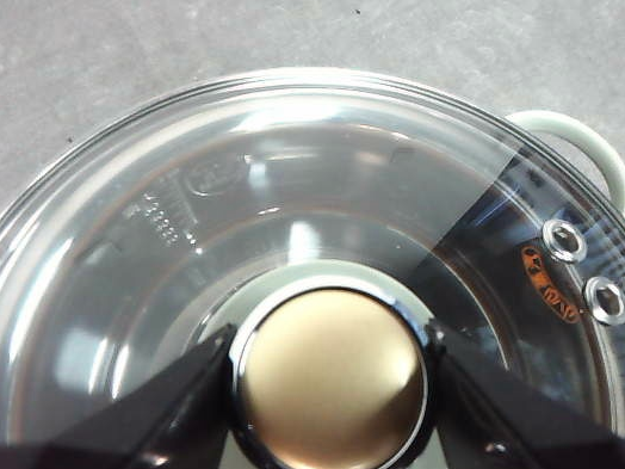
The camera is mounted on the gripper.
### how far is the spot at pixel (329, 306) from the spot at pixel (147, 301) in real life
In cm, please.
9.1cm

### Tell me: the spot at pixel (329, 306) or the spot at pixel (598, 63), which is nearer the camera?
Going with the spot at pixel (329, 306).

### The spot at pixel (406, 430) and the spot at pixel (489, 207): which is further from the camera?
That would be the spot at pixel (489, 207).

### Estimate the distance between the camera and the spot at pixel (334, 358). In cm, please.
10.7cm.

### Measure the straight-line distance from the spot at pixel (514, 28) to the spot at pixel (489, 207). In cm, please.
Just about 29.3cm.

